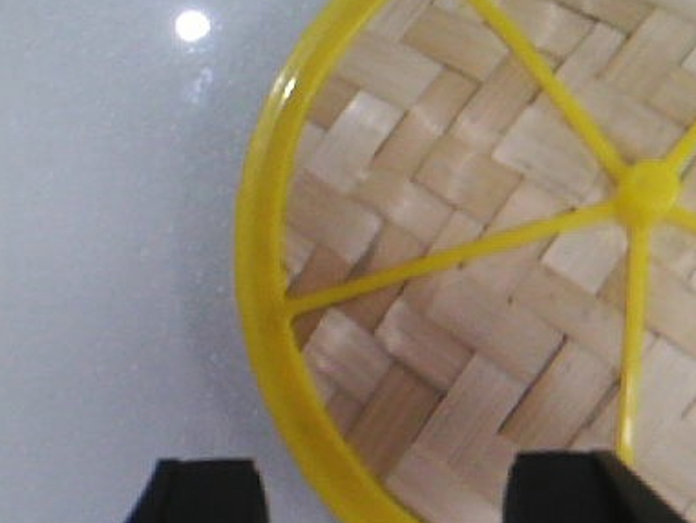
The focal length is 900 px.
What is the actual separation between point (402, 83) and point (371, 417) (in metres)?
0.10

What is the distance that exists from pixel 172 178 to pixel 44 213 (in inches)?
1.61

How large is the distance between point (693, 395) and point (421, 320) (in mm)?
71

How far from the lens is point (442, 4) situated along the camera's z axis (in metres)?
0.26

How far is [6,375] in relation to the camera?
0.27 meters

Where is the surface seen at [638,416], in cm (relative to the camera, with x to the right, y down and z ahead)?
(7.3, 3.9, 22.3)

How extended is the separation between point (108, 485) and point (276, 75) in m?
0.14

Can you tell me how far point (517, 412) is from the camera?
0.23m

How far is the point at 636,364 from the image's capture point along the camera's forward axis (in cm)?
22.5

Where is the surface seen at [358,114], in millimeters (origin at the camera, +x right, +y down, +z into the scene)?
(3, -42, 258)

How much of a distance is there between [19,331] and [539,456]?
20.6cm

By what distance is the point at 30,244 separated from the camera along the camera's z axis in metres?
0.28

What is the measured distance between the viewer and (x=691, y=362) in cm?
22.4

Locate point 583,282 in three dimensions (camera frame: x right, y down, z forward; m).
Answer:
(0.060, 0.005, 0.229)

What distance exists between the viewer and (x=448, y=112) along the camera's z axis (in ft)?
0.82

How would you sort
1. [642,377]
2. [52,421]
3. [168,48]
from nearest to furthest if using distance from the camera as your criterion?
[642,377], [52,421], [168,48]

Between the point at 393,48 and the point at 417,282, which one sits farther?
the point at 393,48

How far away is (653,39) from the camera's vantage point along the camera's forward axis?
0.818 ft

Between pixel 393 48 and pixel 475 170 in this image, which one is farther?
pixel 393 48

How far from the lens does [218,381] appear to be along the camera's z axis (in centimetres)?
26.7

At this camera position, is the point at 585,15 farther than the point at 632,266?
Yes

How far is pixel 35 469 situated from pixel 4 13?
0.486 ft

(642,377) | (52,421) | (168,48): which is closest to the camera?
(642,377)
